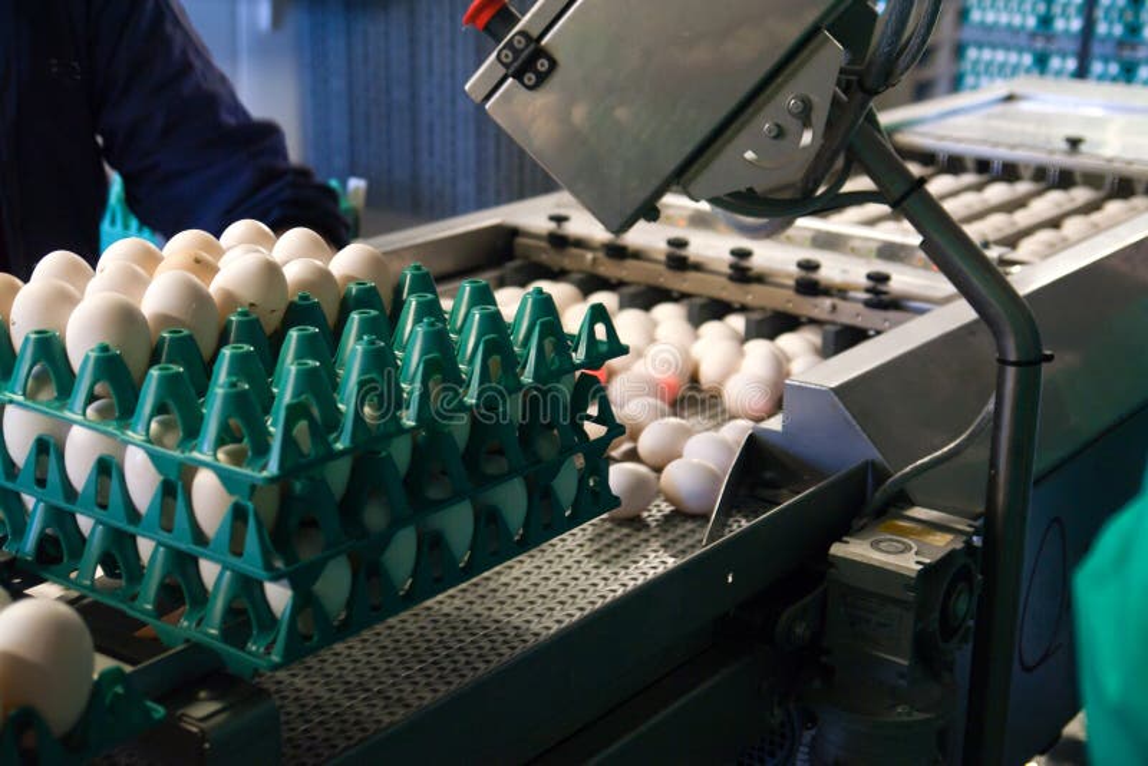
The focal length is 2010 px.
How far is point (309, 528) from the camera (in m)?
0.975
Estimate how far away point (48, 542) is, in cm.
105.5
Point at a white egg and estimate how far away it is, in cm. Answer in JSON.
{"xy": [91, 445], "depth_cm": 99.7}
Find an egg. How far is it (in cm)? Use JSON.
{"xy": [323, 584], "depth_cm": 97.7}
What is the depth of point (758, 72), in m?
1.078
